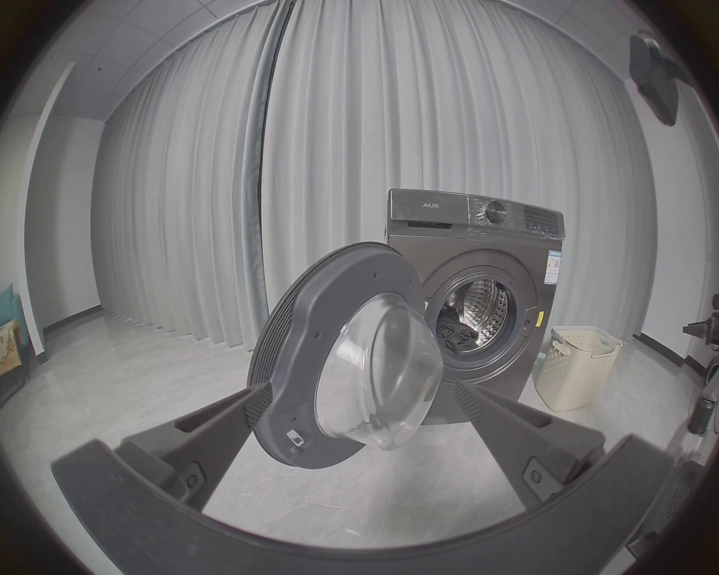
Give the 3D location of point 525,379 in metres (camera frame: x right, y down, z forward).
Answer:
(0.647, 0.359, 0.560)

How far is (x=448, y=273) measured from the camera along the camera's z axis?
513 millimetres

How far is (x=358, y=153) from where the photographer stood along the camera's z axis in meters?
0.862

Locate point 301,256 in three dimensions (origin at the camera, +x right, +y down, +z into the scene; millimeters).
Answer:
(-289, -155, 961)

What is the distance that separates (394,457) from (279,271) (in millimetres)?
984

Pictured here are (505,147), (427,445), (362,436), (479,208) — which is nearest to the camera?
(362,436)

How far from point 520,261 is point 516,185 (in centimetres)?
68.1

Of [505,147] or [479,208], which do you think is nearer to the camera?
[479,208]

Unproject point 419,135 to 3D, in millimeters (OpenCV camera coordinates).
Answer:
(301, -753, 790)

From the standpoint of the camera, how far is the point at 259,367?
0.646ft

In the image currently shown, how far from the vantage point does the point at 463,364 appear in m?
0.576

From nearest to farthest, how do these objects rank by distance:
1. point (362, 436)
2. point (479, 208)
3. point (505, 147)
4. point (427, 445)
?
point (362, 436) → point (479, 208) → point (427, 445) → point (505, 147)

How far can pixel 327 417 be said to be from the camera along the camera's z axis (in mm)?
245

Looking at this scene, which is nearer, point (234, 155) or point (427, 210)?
point (427, 210)

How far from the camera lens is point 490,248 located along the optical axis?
1.558 ft

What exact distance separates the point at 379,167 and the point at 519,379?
110.2cm

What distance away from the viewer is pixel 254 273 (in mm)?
997

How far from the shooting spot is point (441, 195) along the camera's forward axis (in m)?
0.460

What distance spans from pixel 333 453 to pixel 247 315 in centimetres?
100.0

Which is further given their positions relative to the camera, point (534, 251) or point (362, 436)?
point (534, 251)

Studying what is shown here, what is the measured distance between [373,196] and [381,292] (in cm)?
74.9

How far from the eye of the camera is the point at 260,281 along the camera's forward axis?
1.025 meters

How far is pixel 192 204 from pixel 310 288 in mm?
1316
